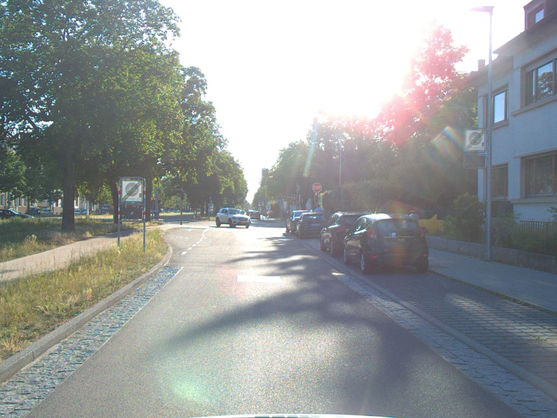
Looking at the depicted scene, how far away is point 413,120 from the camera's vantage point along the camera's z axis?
3421cm

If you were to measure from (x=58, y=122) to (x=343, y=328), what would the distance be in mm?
17580

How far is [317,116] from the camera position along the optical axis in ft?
171

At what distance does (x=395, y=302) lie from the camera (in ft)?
33.9

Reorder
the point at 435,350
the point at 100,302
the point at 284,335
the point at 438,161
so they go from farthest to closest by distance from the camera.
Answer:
the point at 438,161
the point at 100,302
the point at 284,335
the point at 435,350

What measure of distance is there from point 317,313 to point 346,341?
196cm

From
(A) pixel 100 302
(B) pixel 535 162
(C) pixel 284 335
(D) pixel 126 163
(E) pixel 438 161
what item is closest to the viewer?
(C) pixel 284 335

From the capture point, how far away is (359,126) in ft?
162

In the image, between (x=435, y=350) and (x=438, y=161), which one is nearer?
(x=435, y=350)

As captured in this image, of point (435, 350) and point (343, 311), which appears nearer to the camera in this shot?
point (435, 350)

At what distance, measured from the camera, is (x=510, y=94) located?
2217 centimetres

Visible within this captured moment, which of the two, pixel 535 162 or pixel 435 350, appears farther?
pixel 535 162

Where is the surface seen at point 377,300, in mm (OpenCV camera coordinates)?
(1816, 1604, 10354)

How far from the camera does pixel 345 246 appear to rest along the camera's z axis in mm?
17160

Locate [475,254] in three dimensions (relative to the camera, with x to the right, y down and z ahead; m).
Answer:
(6.26, 1.37, 17.93)

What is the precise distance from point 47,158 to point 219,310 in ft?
57.9

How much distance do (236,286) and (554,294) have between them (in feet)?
19.7

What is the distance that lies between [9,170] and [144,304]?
74840mm

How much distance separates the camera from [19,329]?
657cm

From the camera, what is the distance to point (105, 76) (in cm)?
2161

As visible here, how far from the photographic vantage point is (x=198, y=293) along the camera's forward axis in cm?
1043

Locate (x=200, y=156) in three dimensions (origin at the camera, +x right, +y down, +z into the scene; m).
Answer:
(-6.23, -3.98, 44.63)

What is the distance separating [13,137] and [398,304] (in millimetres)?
20615
